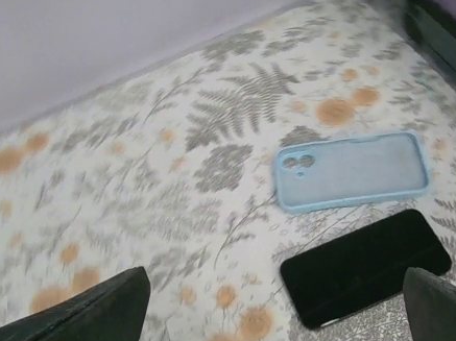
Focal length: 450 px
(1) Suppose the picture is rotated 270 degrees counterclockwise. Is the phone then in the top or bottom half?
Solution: Bottom.
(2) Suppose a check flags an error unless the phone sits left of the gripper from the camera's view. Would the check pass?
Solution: No.
